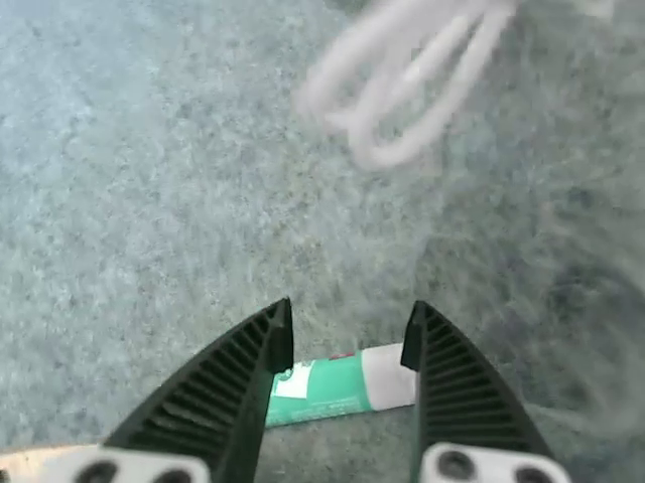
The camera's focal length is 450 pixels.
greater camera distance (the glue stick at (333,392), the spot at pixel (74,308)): The spot at pixel (74,308).
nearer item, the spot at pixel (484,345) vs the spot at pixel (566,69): The spot at pixel (484,345).
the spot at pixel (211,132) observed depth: 8.6 inches.
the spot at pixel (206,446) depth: 3.2 inches.
